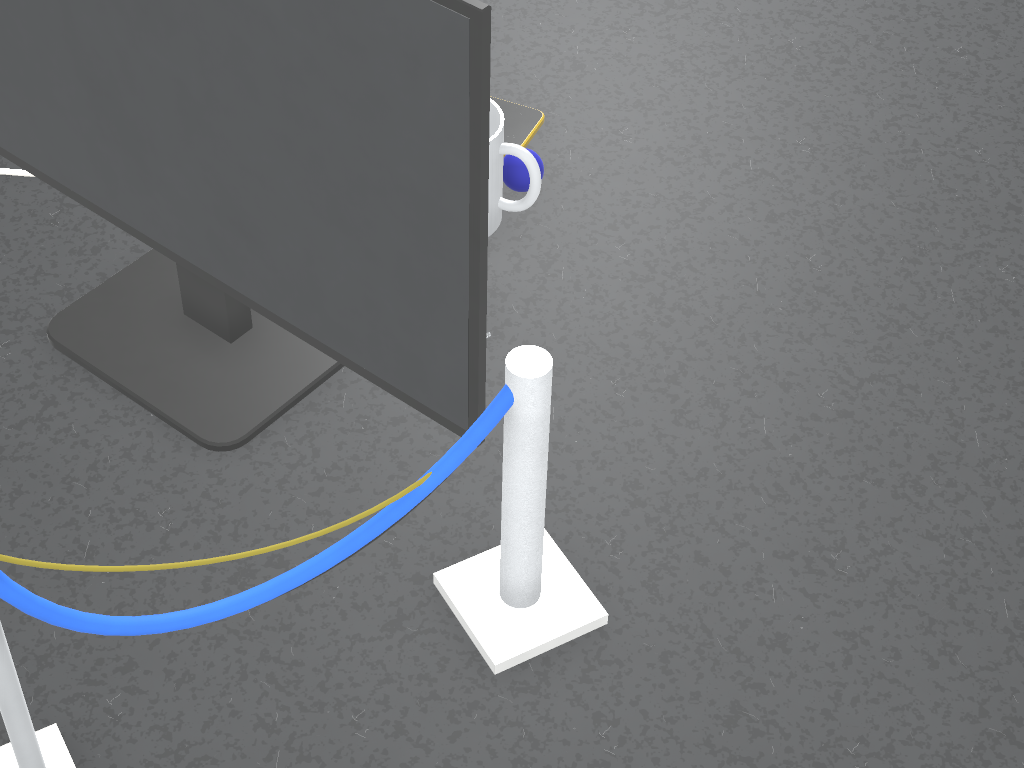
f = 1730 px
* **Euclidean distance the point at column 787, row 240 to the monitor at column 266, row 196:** 0.51 metres.
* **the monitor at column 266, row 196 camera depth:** 1.24 metres.
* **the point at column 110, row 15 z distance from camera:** 1.23 metres.
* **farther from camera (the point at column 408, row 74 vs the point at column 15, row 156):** The point at column 15, row 156.
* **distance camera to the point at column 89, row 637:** 1.22 metres.
